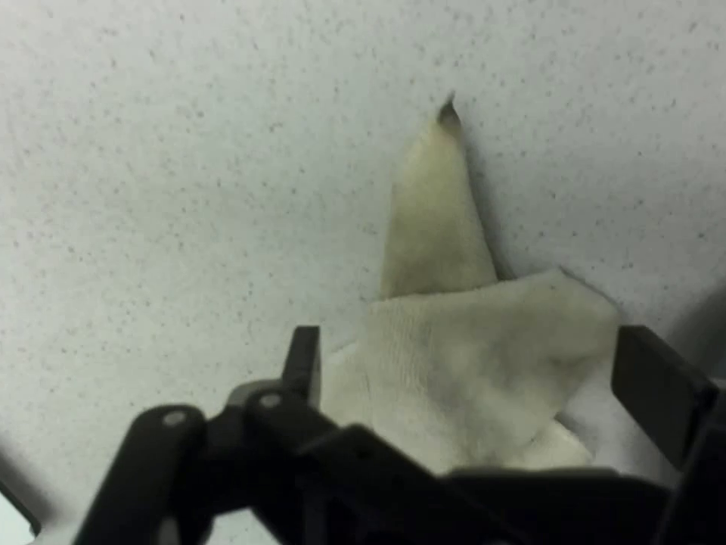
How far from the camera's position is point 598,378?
294 mm

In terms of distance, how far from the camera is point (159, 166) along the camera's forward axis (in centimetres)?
25.4

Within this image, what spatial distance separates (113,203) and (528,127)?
0.633 feet

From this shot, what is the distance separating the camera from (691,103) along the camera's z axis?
235 millimetres

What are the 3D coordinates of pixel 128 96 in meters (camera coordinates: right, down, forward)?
(-0.102, -0.077, 0.242)

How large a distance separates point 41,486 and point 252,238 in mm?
217

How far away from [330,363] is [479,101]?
149 mm

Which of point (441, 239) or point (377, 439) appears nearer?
point (377, 439)

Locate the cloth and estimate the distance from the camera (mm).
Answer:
(462, 355), 280 mm

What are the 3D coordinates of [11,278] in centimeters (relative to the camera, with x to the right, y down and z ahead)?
(-17.7, 0.3, 27.9)

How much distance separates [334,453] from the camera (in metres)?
0.092

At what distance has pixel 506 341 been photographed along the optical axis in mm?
278

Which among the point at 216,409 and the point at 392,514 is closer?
the point at 392,514

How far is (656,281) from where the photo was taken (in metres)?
0.269

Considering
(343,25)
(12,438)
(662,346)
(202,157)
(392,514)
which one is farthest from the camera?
(12,438)

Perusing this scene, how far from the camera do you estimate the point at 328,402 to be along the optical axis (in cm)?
29.9

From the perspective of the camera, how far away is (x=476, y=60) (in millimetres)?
231

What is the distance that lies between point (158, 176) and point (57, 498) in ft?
0.733
